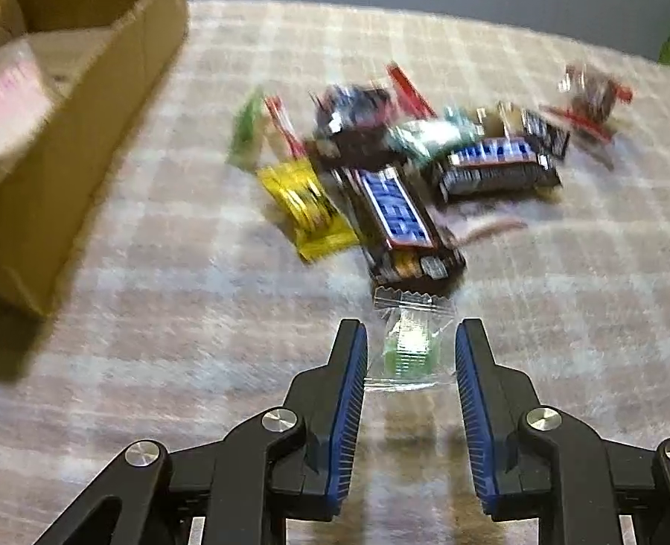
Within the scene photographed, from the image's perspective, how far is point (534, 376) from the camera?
162mm

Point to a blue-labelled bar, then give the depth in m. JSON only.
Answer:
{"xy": [498, 155], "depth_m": 0.213}

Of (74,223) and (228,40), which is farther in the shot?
(228,40)

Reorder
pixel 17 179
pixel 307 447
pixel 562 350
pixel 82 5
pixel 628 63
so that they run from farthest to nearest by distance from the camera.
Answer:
pixel 628 63
pixel 82 5
pixel 562 350
pixel 17 179
pixel 307 447

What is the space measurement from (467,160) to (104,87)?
17.6 centimetres

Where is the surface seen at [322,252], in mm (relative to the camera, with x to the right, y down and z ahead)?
(-5, -8, 187)

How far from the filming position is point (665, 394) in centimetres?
15.6

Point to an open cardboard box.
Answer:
[2, 136]

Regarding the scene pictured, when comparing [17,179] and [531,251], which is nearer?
[17,179]

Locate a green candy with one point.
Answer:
[409, 345]

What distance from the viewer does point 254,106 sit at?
0.721 ft

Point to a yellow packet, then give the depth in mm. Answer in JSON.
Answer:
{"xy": [309, 205], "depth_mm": 187}

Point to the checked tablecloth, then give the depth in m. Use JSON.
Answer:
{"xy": [607, 285], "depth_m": 0.190}

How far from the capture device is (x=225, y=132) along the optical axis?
9.18 inches

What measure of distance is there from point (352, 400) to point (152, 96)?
23.2cm

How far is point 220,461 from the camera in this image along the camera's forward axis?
0.07m

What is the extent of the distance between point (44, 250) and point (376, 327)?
0.440 ft

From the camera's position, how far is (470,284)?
0.614 ft

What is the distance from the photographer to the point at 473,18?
2.424ft

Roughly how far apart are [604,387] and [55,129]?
0.778 ft

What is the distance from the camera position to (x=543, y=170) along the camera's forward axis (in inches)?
8.49

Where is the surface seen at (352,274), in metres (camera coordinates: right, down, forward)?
(0.007, 0.001, 0.185)
